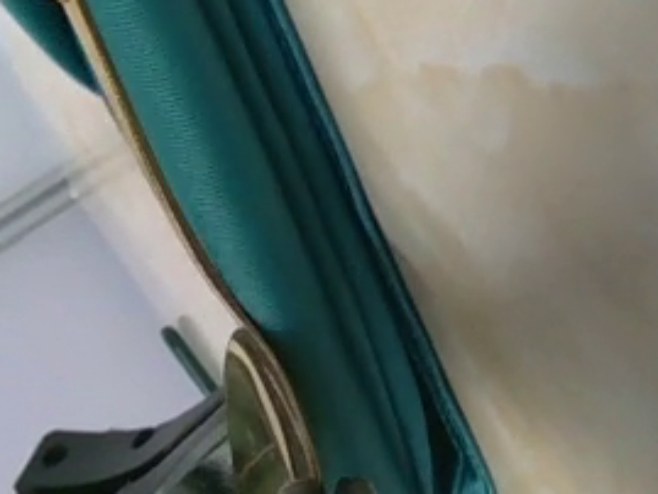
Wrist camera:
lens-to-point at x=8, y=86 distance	74 cm
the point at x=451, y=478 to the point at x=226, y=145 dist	8 cm
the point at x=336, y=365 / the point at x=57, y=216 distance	90 cm
